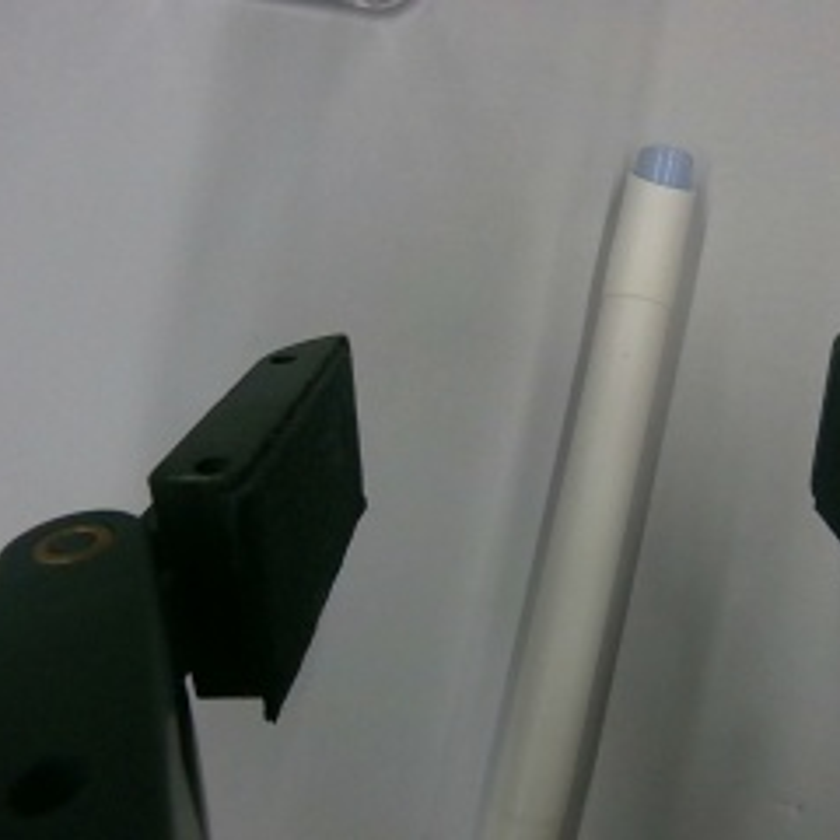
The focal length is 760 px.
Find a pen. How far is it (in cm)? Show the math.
Pixel: (607, 474)
Edges: (554, 488), (640, 506)
Size in the image = √((640 − 554)² + (506 − 488)²) = 88 px
Actual size ≈ 1.6 cm
Depth = focal length × actual size / size in the image = 760 × 1.6 / 88 = 13.8 cm
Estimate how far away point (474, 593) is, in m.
0.147
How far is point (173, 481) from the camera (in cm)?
7.1
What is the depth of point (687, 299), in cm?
14.7
